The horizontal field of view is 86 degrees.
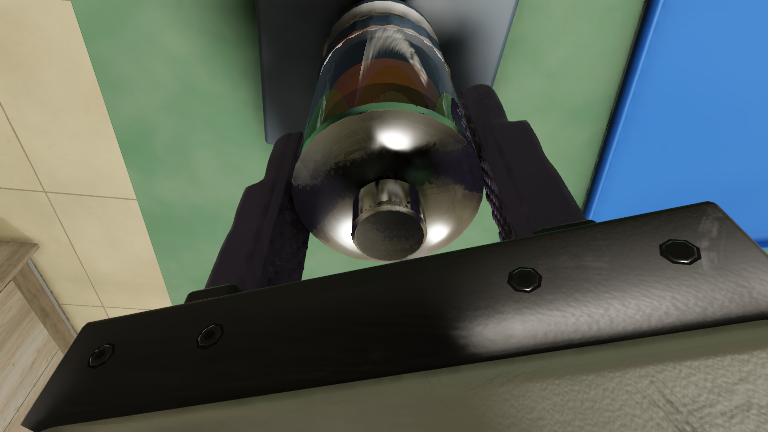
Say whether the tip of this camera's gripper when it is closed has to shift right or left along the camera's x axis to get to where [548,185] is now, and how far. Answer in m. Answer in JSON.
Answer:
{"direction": "right", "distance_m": 0.036}

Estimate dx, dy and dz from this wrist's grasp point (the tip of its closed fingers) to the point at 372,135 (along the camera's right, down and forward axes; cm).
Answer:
(-0.3, 0.9, -4.5)

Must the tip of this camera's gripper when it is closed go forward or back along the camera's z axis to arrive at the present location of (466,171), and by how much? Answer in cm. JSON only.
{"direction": "back", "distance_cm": 3.7}

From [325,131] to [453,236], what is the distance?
52mm

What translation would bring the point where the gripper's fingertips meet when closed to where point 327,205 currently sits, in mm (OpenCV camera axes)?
(-17, 27, -33)

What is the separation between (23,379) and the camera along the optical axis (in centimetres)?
146.0

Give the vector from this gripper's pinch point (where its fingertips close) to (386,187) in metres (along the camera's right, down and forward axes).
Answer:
(0.000, 0.022, -0.041)

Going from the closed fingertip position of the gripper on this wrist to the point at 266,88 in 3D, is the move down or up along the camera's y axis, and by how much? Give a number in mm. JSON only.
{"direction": "up", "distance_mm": 41}

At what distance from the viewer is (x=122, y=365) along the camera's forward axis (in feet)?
0.22

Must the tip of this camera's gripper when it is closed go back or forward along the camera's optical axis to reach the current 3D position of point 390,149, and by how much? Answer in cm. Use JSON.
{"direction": "back", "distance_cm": 4.4}

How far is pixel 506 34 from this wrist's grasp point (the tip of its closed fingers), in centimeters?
11.0

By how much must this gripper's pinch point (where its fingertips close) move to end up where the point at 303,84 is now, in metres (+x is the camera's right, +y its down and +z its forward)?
(-0.045, -0.043, 0.079)

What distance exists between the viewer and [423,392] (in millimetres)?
50

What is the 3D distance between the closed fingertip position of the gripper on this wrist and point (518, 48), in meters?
0.13

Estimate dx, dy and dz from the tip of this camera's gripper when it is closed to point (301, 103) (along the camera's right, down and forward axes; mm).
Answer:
(-48, -35, 86)

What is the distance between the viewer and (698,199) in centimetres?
29.8

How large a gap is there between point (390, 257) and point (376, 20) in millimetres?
100

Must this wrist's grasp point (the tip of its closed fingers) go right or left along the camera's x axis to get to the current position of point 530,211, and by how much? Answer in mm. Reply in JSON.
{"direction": "right", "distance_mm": 30}

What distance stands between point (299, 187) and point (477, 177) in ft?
0.17

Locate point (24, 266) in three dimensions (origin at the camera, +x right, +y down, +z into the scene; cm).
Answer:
(-131.6, 18.5, 150.4)
